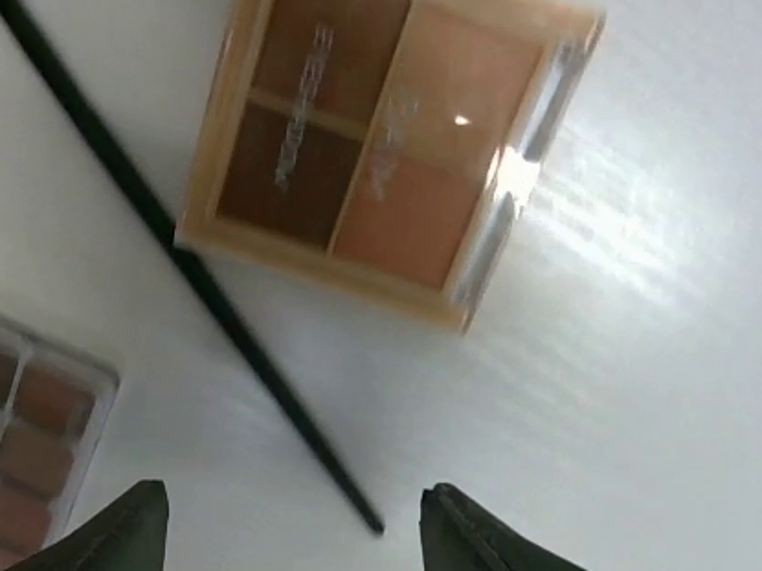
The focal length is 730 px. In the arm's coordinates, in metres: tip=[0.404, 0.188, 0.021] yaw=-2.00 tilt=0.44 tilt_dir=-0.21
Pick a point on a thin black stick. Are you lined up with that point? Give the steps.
Thin black stick: at (184, 261)
Going straight down, the gripper lands at: (307, 415)
Gap right in the picture: about -0.029 m
Gap up in the picture: about 0.039 m
Picture right, in the arm's axes = (cos(yaw), sin(yaw)) = (cos(-2.00), sin(-2.00)) = (-0.416, -0.909)
Picture up, in the arm's axes = (-sin(yaw), cos(yaw)) = (0.909, -0.416)
Move = gap right * picture right + gap up * picture up = -0.029 * (-0.416, -0.909) + 0.039 * (0.909, -0.416) = (0.048, 0.010) m
Goal = tip + move = (0.404, 0.188) + (0.048, 0.010) = (0.452, 0.198) m
Length of the move = sqrt(0.048^2 + 0.010^2) = 0.049 m
Lined up (within 0.02 m)? 0.049 >= 0.02, so no
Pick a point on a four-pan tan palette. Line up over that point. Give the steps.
Four-pan tan palette: at (384, 125)
Going straight down, the gripper lands at: (307, 415)
Gap right in the picture: about 0.016 m
Gap up in the picture: about 0.069 m
Picture right, in the arm's axes = (cos(yaw), sin(yaw)) = (cos(-2.00), sin(-2.00)) = (-0.416, -0.909)
Picture up, in the arm's axes = (-sin(yaw), cos(yaw)) = (0.909, -0.416)
Move = gap right * picture right + gap up * picture up = 0.016 * (-0.416, -0.909) + 0.069 * (0.909, -0.416) = (0.056, -0.043) m
Goal = tip + move = (0.404, 0.188) + (0.056, -0.043) = (0.460, 0.145) m
Length of the move = sqrt(0.056^2 + (-0.043)^2) = 0.071 m
Lined up to begin with (within 0.02 m)? 0.071 >= 0.02, so no
